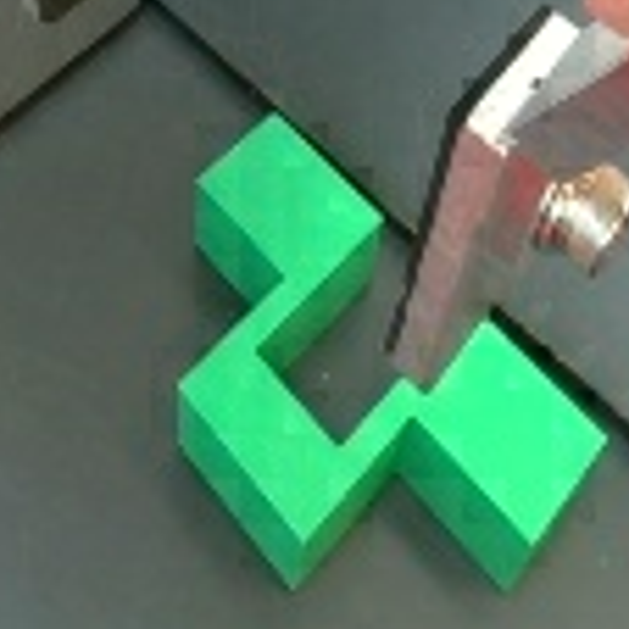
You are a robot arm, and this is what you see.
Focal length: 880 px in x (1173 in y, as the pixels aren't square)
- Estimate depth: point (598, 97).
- 0.106 meters
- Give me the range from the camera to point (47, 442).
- 0.318 meters
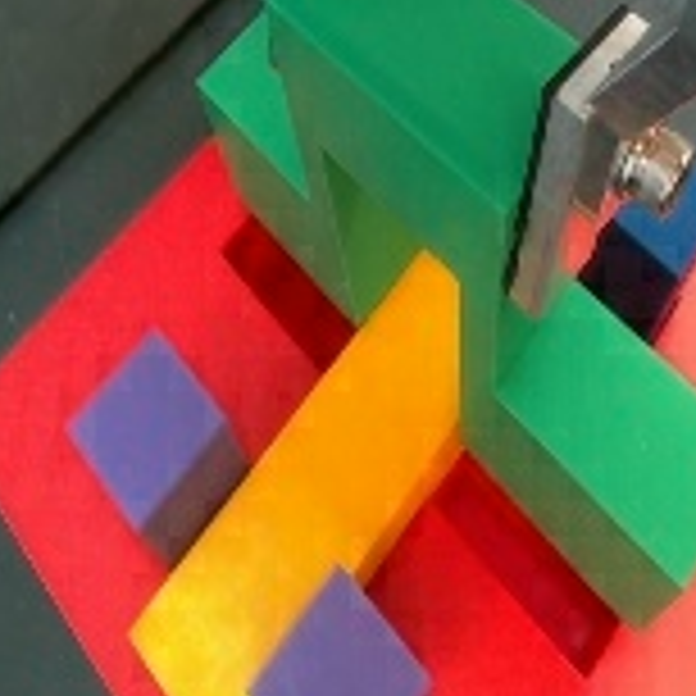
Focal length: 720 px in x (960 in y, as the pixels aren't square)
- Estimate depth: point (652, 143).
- 0.107 meters
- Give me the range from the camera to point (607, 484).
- 0.163 meters
